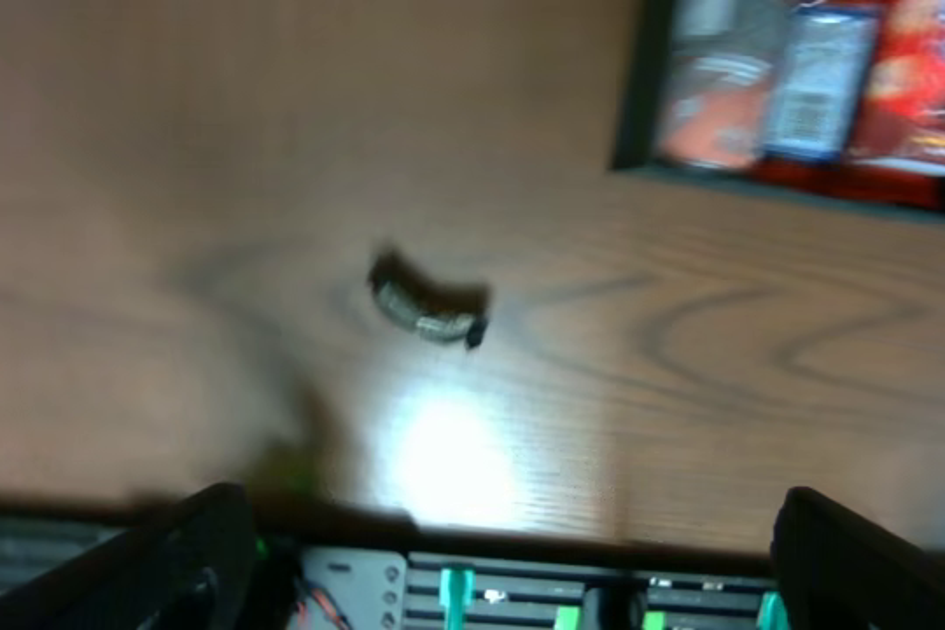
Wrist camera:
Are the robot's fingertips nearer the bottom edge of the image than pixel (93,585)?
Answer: No.
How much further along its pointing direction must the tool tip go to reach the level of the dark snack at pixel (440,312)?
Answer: 266 millimeters along the approach axis.
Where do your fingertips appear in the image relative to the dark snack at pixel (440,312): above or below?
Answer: In the image, the fingertips are below the dark snack at pixel (440,312).
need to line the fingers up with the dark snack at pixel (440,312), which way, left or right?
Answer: From what I can see, left.
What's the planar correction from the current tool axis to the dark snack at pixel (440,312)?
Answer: You'd move 45 millimeters to the left and 91 millimeters down.
